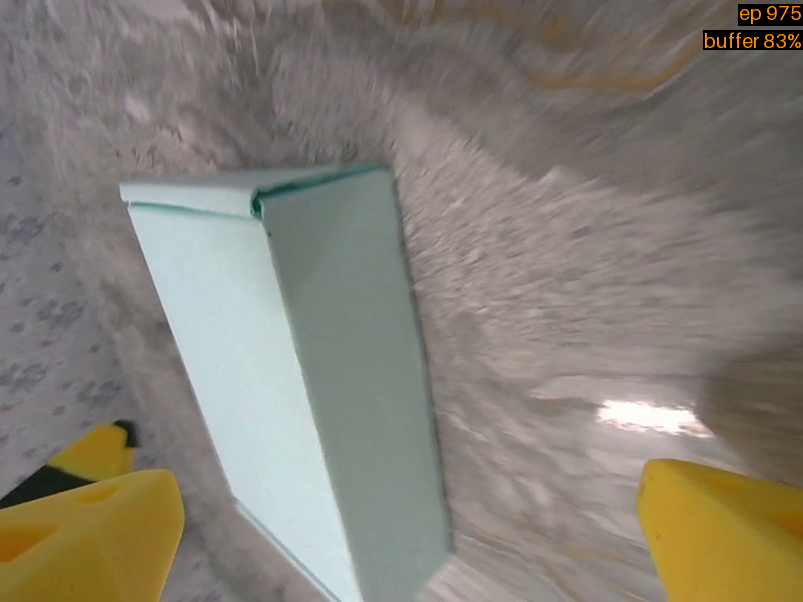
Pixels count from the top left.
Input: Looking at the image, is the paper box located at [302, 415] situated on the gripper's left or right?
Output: left
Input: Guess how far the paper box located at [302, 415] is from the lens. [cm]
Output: 13.6 centimetres
